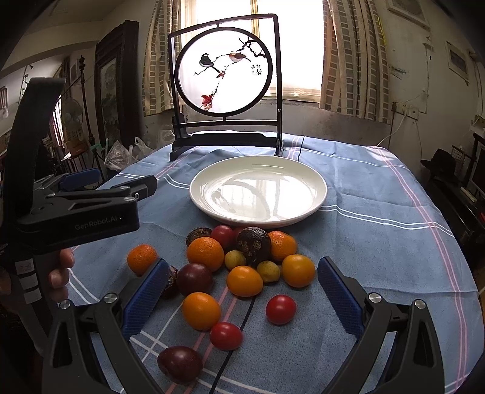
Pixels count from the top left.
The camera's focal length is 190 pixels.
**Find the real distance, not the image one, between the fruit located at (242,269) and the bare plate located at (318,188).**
It comes to 22.7 centimeters.

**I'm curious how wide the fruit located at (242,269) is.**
That'd be about 3.9 centimeters.

